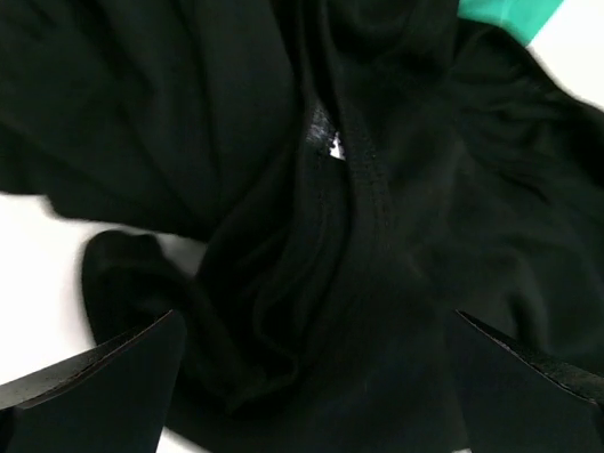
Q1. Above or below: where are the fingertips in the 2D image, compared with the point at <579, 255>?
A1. Below.

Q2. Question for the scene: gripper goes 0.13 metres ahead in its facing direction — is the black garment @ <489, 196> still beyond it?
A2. No.

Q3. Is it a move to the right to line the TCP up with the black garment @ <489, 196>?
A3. Yes.

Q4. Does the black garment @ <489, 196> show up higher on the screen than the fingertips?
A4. Yes.

